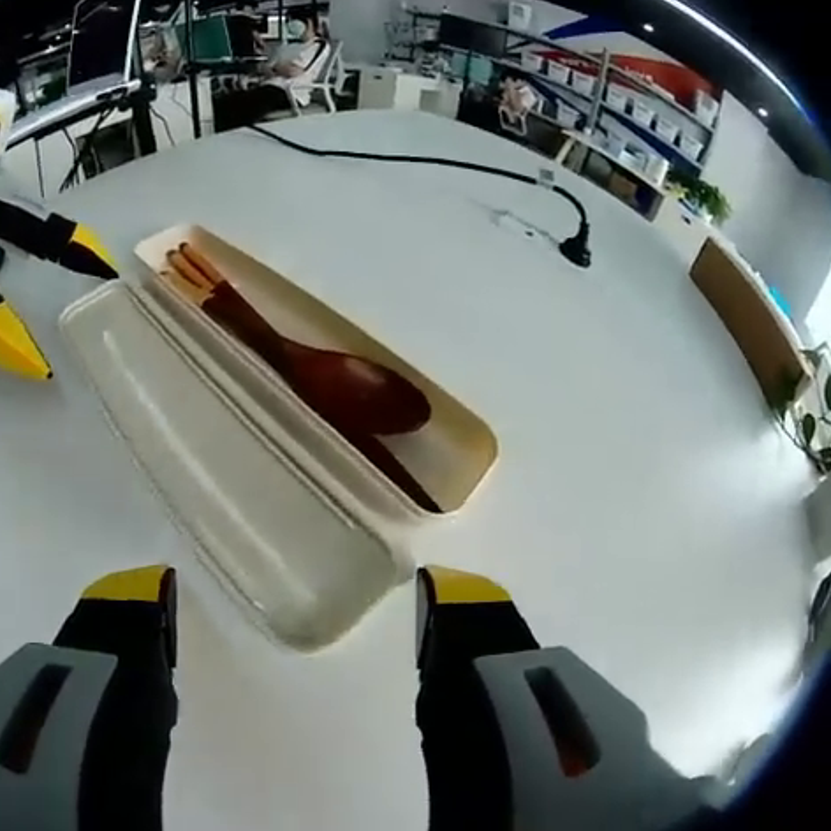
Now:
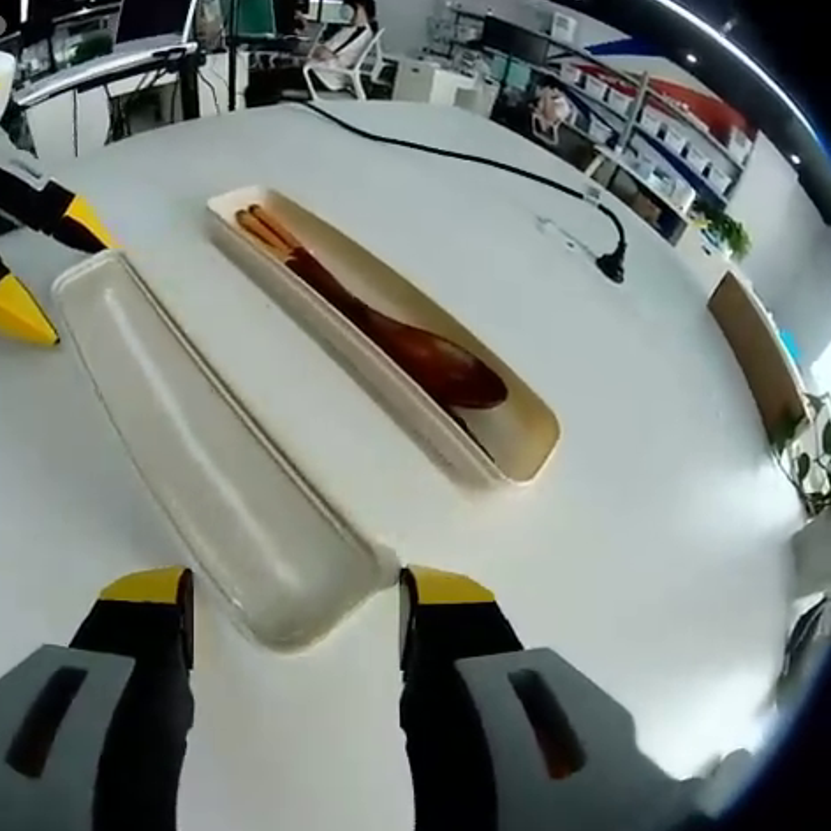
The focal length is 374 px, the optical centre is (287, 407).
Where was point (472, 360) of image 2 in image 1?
[389, 379]
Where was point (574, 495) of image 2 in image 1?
[532, 512]
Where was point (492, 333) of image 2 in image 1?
[430, 344]
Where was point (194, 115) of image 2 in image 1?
[151, 149]
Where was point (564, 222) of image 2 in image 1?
[521, 212]
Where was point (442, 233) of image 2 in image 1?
[381, 243]
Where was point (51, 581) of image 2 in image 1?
[5, 620]
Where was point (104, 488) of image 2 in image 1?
[43, 536]
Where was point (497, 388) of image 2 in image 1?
[419, 408]
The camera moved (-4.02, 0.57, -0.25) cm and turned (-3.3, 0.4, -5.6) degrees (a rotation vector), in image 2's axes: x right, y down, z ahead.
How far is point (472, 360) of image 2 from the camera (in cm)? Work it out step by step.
Match in image 1: (389, 379)
Lens distortion: too large to triangulate
Depth by eye ≈ 15.5 cm
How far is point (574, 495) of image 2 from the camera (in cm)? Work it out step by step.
Match in image 1: (532, 512)
Lens distortion: too large to triangulate
Depth by eye ≈ 14.4 cm
